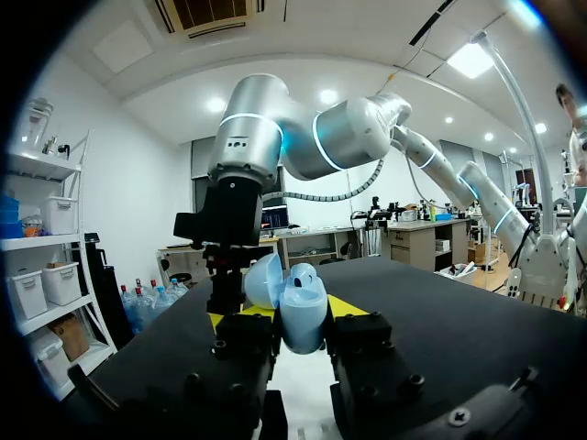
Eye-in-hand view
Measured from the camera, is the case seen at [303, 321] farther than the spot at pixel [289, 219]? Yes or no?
no
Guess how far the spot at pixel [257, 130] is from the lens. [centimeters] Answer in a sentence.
The spot at pixel [257, 130] has a depth from the camera of 22.3 centimeters.
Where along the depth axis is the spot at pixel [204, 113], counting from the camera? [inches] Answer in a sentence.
Looking through the camera, the spot at pixel [204, 113] is about 80.1 inches away.
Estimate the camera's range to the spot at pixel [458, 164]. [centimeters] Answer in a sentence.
The z-distance from the camera to the spot at pixel [458, 164] is 315.5 centimeters.
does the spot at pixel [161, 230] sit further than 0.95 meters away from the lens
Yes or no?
yes
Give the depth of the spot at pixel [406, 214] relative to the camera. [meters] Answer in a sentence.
The distance between the lens and the spot at pixel [406, 214] is 2.534 meters.
